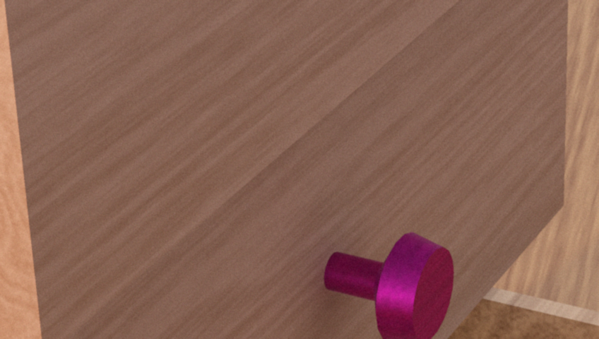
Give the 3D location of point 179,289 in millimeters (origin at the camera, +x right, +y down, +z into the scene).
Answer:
(-26, 26, 469)

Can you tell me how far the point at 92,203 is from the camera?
37.8 cm

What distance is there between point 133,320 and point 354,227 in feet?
0.346

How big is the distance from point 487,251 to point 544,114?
5.0cm

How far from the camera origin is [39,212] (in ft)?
1.192

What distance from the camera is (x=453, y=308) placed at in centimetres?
61.8

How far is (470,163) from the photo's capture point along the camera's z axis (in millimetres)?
608

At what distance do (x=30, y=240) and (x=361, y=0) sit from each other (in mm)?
124

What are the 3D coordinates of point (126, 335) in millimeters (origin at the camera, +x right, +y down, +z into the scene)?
(-37, 35, 452)

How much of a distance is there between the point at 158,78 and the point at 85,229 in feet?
0.107

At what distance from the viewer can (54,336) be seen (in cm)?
37.5

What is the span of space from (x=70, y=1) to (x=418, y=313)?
0.186 m

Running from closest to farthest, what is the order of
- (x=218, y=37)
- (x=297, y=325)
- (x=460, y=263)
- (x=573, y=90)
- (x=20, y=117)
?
(x=20, y=117), (x=218, y=37), (x=297, y=325), (x=460, y=263), (x=573, y=90)

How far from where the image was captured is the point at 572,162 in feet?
4.265

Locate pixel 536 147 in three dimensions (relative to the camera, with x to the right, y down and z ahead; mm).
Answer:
(73, -7, 654)

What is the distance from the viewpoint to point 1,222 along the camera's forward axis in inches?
14.33

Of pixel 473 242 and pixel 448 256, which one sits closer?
pixel 448 256

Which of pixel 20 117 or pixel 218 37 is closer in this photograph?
pixel 20 117

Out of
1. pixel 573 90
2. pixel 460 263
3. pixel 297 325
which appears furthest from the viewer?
pixel 573 90

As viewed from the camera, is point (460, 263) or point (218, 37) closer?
point (218, 37)

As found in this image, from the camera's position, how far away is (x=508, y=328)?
70.6 centimetres

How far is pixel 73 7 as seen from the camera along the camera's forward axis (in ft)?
1.183

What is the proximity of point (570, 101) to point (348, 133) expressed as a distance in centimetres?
86.0
